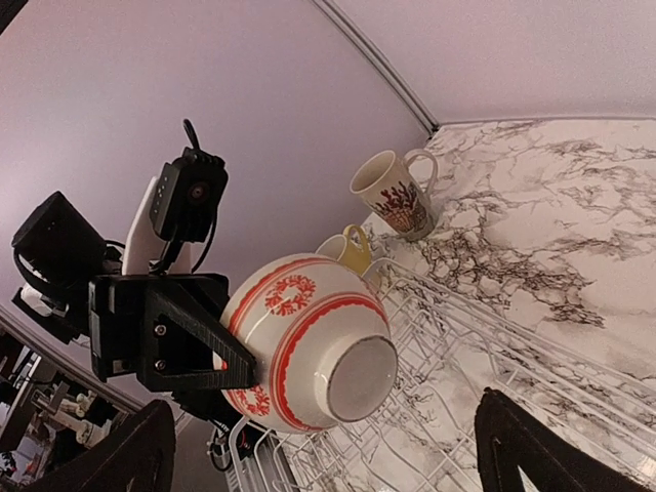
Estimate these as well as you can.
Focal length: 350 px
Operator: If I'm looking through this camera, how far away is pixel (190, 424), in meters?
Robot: It's about 0.725 m away.
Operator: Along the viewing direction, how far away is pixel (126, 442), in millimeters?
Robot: Around 69 mm.
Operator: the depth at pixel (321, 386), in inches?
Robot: 6.0 in, roughly.
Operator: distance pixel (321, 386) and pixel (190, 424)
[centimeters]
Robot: Around 74.6 cm.
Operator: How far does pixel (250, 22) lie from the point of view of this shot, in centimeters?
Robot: Its depth is about 65.6 cm.
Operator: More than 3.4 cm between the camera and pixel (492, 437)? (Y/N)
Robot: Y.
